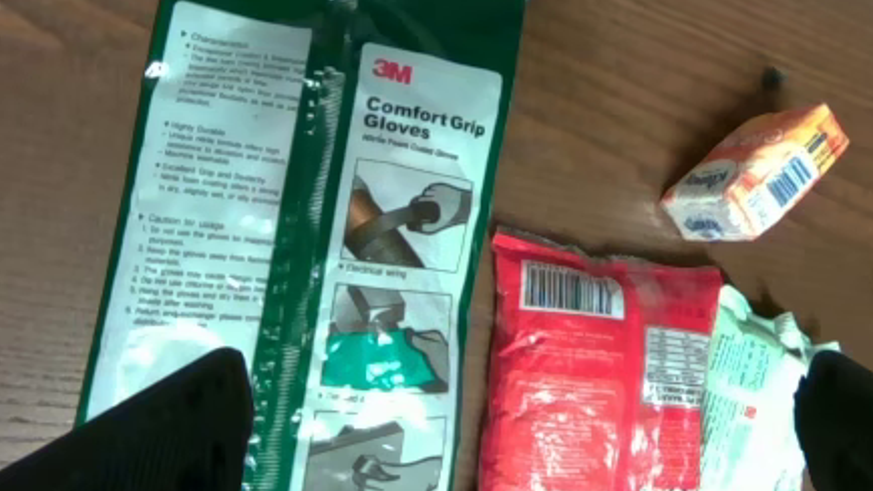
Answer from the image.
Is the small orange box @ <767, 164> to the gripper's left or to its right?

Right

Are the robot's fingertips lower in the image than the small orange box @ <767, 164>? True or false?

True

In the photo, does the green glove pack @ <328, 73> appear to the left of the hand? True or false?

True

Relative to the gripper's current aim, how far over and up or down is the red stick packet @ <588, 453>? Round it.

Right by 1in and down by 6in

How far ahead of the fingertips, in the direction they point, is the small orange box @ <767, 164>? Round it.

Around 7in

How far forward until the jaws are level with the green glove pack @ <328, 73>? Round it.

Around 7in

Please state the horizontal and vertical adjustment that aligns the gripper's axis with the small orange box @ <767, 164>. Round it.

Right by 4in and down by 2in

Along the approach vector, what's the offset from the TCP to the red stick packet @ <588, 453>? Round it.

Around 4in

